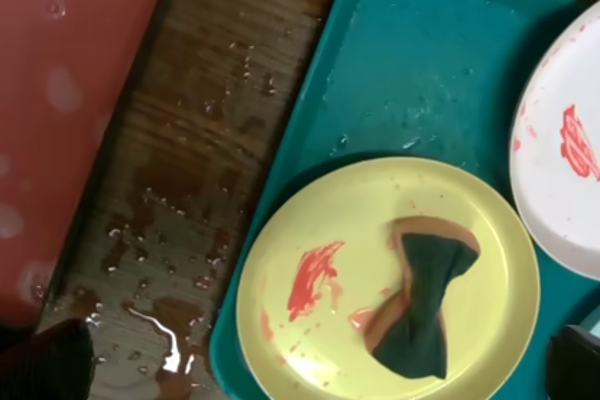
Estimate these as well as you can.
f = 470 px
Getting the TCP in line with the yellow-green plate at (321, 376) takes 0.001 m right and 0.178 m down.
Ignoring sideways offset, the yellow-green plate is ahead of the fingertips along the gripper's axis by 0.148 m.
